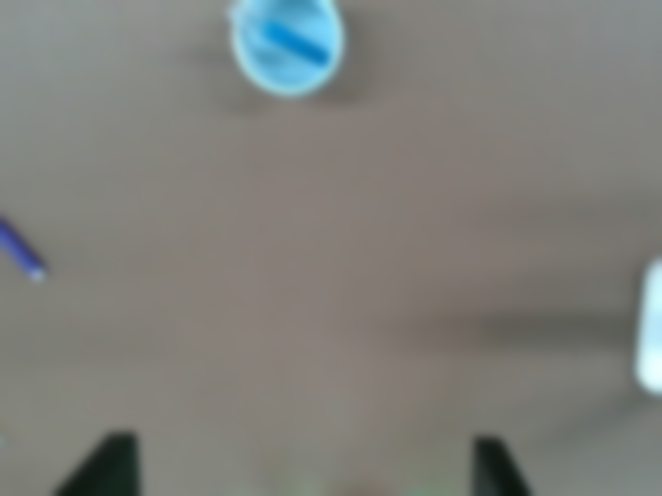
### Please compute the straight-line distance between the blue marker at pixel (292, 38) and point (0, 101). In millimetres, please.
Somewhere around 313 millimeters.

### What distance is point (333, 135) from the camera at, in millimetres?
Roughly 585 millimeters from the viewpoint.

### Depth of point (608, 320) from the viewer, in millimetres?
It's about 642 millimeters away.

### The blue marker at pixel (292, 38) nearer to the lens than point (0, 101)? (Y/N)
Y

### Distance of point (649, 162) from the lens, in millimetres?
Around 588 millimeters.

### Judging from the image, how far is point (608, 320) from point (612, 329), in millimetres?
They're about 13 millimeters apart.

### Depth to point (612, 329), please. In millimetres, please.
The camera is 645 millimeters from point (612, 329).

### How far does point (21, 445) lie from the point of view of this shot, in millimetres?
698 millimeters.

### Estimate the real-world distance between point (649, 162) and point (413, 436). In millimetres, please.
I get 412 millimeters.

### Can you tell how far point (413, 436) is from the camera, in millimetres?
Estimated at 689 millimeters.

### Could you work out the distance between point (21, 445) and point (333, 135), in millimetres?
Approximately 532 millimeters.

